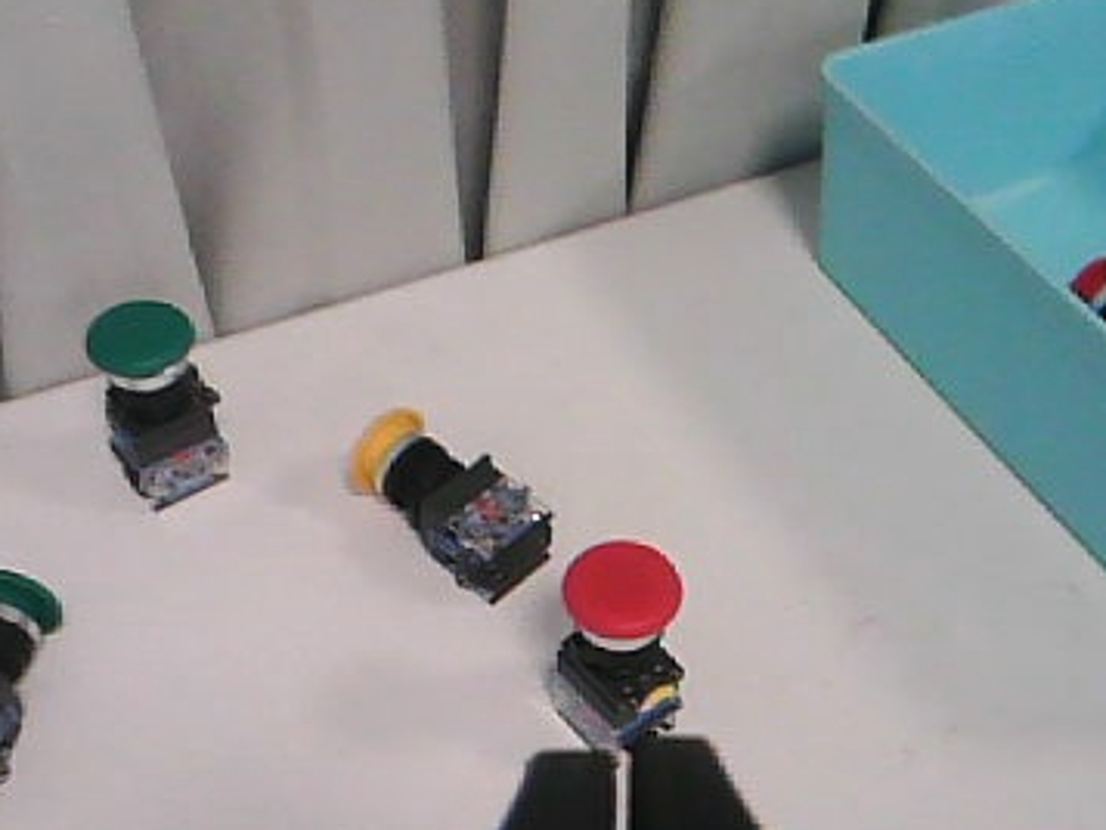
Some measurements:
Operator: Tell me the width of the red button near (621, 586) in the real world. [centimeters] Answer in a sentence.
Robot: The estimated width of the red button near (621, 586) is 3.6 centimeters.
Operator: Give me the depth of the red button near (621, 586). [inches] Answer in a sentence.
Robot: The estimated depth of the red button near (621, 586) from the camera is 18.5 inches.
